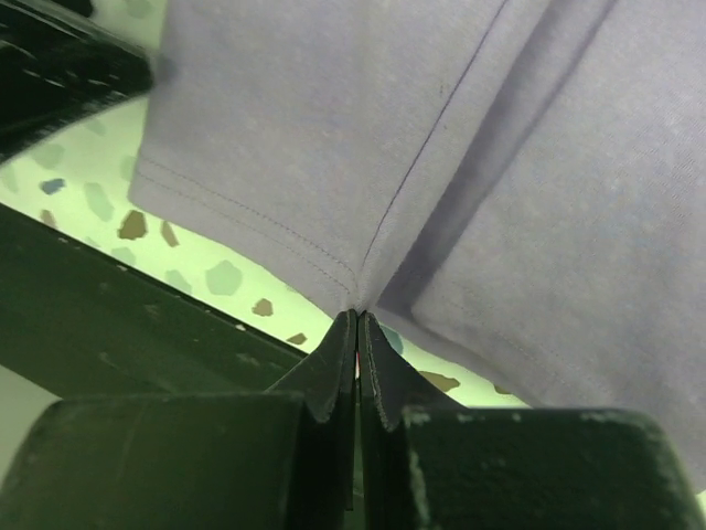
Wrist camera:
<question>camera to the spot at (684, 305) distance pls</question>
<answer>13.6 cm</answer>
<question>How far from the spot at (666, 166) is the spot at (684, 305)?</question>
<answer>4.5 cm</answer>
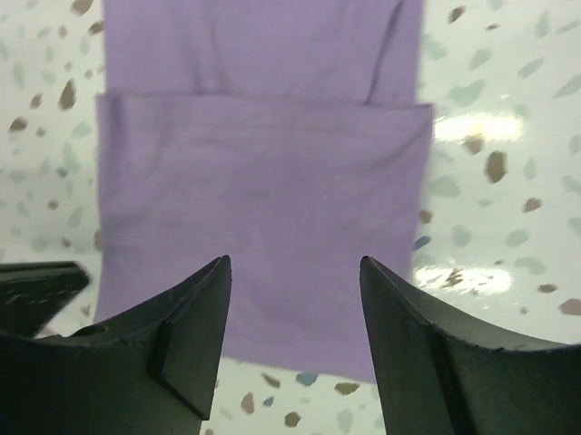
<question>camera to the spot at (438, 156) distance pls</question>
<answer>23.8 cm</answer>
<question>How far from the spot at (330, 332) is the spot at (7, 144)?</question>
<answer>32.1 cm</answer>
